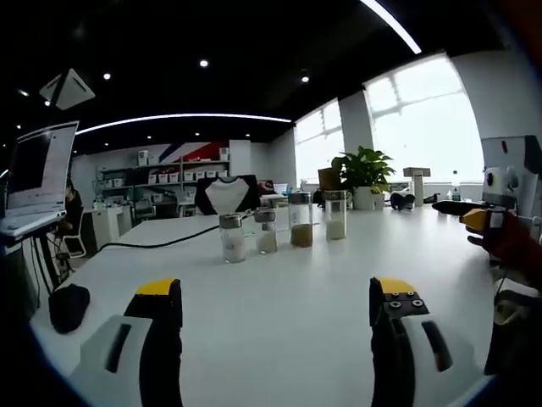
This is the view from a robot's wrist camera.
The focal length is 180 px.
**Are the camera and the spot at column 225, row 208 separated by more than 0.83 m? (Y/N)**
Y

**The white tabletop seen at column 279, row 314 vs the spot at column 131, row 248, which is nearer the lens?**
Looks like the white tabletop seen at column 279, row 314.

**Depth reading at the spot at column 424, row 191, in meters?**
Estimated at 1.67 m.

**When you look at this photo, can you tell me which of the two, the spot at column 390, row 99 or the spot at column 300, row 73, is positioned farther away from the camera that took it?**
That's the spot at column 300, row 73.

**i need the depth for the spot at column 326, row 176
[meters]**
Looks like 1.07 m.

